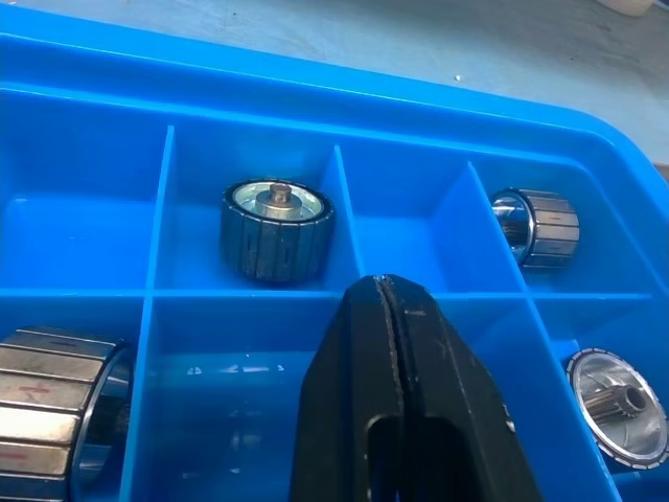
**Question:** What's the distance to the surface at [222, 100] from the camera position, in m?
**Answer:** 0.116 m, roughly.

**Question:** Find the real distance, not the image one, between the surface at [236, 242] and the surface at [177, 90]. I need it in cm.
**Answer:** 4.5 cm

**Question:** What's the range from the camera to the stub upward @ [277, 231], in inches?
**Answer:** 4.5 in, roughly.

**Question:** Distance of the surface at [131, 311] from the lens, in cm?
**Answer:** The camera is 9.0 cm from the surface at [131, 311].

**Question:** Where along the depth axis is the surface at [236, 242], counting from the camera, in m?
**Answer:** It's roughly 0.118 m from the lens.

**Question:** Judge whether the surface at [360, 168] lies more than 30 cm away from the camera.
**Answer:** No

